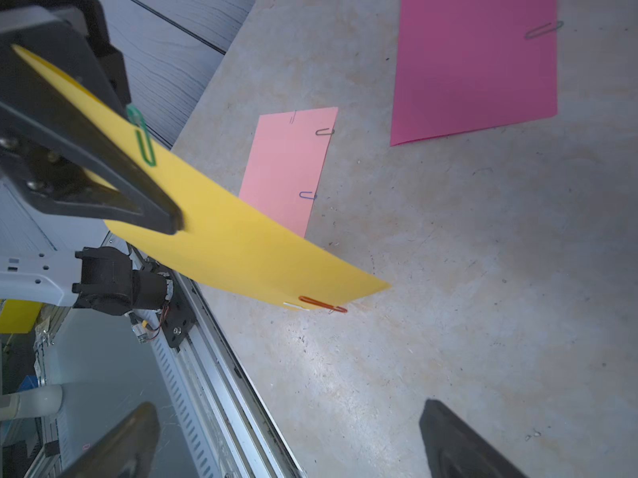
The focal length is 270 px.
The grey paperclip at pixel (325, 132) vs point (603, 326): is the first one farther from the camera?
=> Yes
Distance between the blue paperclip at pixel (306, 195) and the grey paperclip at pixel (325, 132) please
=> Roughly 8.7 cm
I'm trying to tell which is farther from the camera, point (550, 63) or point (161, 221).
=> Point (550, 63)
What distance separates the blue paperclip at pixel (306, 195) from the camera?
=> Roughly 37.2 cm
what's the real distance point (79, 82) to point (541, 304)
=> Roughly 32.0 cm
